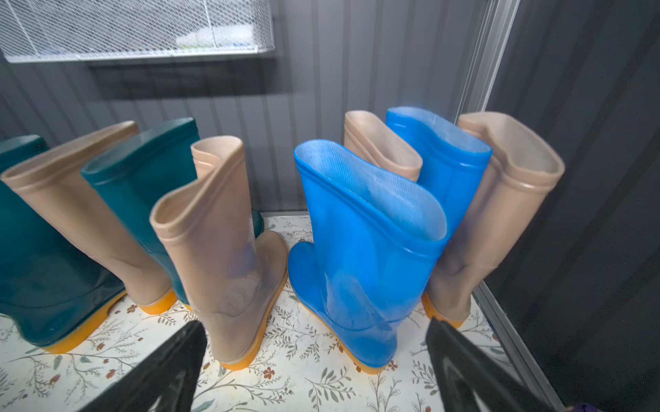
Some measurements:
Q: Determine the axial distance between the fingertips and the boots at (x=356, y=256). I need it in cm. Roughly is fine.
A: Close to 10cm.
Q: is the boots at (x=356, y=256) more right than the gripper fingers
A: Yes
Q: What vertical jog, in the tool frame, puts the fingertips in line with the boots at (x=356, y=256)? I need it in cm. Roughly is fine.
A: Shift 5cm down.
